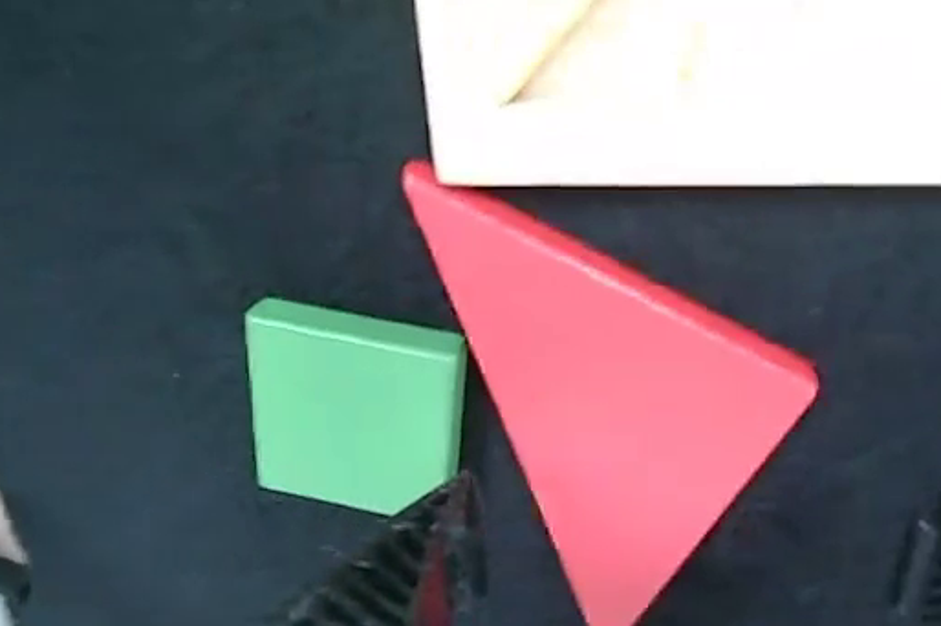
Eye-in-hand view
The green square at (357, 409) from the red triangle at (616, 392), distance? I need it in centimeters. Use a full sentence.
The direct distance between the green square at (357, 409) and the red triangle at (616, 392) works out to 4.4 cm.
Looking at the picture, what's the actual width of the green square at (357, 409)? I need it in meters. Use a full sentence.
The green square at (357, 409) has a width of 0.037 m.
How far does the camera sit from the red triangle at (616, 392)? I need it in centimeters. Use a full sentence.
The distance from the camera to the red triangle at (616, 392) is 13.6 cm.
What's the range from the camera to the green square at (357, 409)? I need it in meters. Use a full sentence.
The range from the camera to the green square at (357, 409) is 0.141 m.
